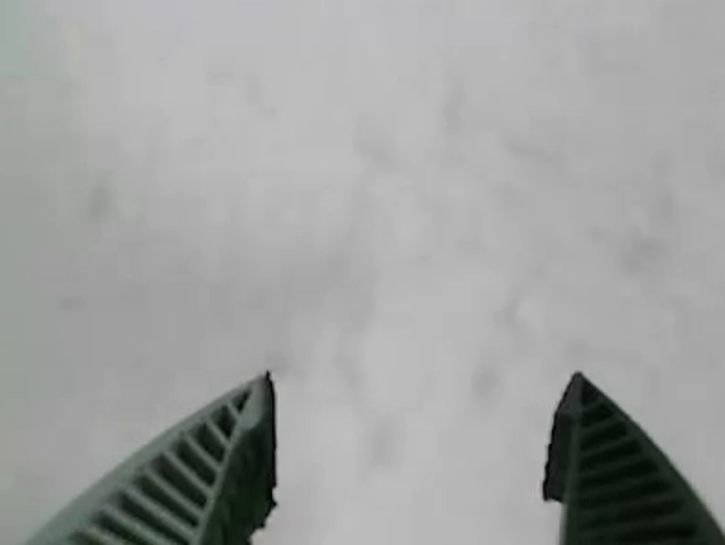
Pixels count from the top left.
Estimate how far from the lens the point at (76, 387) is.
183mm.
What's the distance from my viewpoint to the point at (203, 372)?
I'd estimate 183mm.
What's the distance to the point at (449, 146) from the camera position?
Around 190mm.
